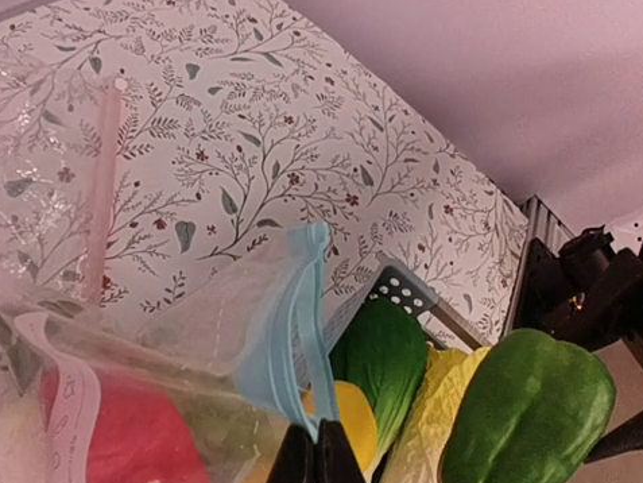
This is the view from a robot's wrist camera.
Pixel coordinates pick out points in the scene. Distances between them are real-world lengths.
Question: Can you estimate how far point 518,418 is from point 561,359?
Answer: 3.3 cm

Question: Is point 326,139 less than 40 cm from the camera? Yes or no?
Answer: No

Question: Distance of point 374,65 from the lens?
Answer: 75.9 cm

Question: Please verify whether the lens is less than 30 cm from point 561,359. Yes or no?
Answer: Yes

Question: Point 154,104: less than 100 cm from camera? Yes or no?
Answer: Yes

